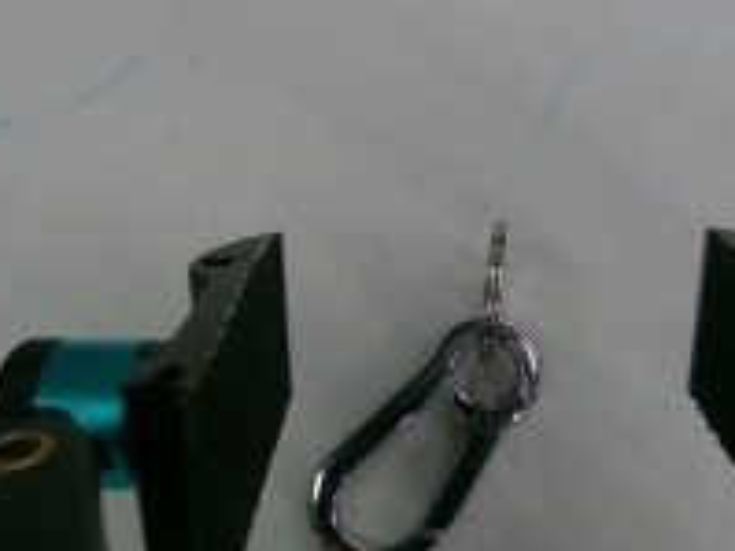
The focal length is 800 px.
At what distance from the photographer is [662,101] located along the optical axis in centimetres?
15.3

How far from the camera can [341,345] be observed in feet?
0.480

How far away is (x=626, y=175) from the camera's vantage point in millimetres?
150

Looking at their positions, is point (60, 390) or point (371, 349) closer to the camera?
point (60, 390)

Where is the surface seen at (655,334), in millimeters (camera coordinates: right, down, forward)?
(53, 11, 143)

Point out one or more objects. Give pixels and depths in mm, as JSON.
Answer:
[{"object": "metal clip", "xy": [422, 445], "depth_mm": 140}]

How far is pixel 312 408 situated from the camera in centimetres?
14.4

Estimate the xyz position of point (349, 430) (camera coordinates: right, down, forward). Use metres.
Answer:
(-0.003, 0.027, 0.142)

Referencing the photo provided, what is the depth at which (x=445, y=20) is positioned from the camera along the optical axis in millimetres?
160

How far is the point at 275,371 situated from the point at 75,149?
0.079m

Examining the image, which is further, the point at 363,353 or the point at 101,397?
the point at 363,353

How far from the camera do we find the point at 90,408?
0.076 m

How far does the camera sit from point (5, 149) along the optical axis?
15.8 centimetres

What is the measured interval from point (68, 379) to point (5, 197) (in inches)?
3.57

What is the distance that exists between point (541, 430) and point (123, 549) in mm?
71

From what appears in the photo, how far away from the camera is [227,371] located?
8.0 cm

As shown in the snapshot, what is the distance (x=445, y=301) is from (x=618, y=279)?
0.032 meters

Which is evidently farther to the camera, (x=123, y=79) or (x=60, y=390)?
(x=123, y=79)
